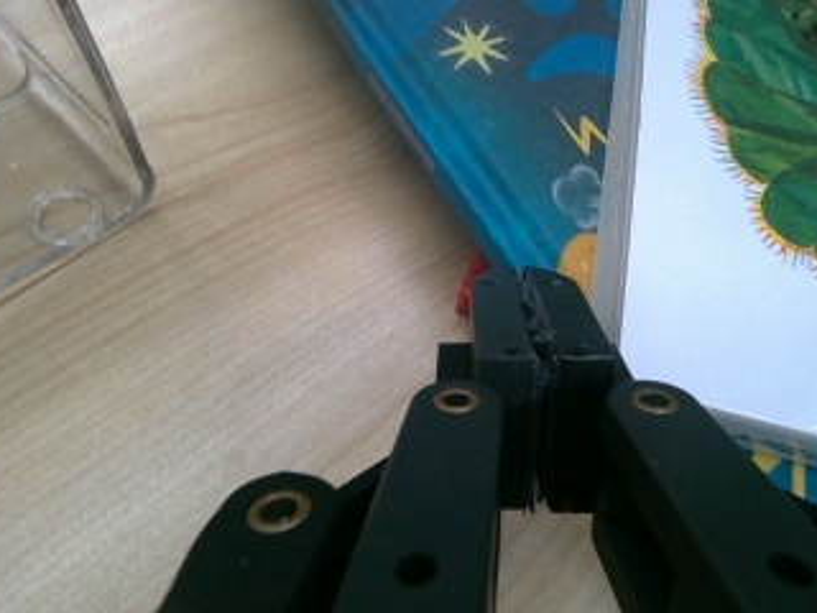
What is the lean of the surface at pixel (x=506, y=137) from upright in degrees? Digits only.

89

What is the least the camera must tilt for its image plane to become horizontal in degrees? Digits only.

24

